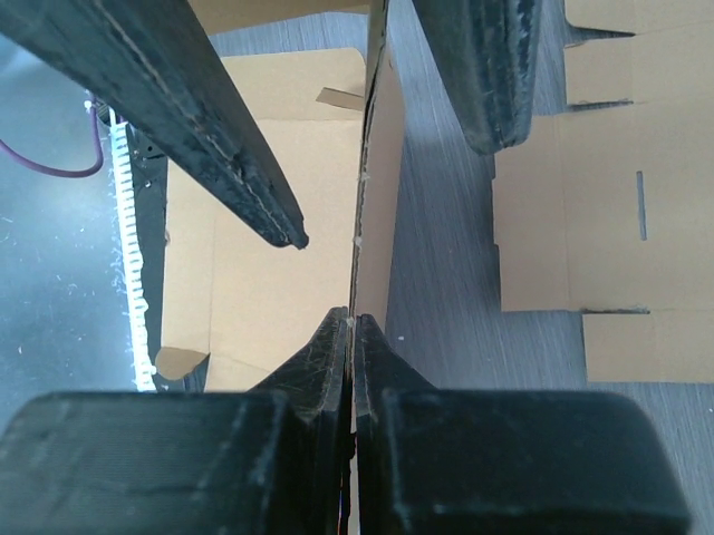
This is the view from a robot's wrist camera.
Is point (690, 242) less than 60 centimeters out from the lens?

yes

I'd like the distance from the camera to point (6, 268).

57.5 centimeters or so.

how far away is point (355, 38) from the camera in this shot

The depth is 45.1 centimeters.

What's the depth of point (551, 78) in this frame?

Roughly 39.8 centimeters from the viewpoint.

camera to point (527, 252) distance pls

I'd estimate 39.2 centimeters.

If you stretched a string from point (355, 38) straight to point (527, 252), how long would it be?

My estimate is 27.9 centimeters.

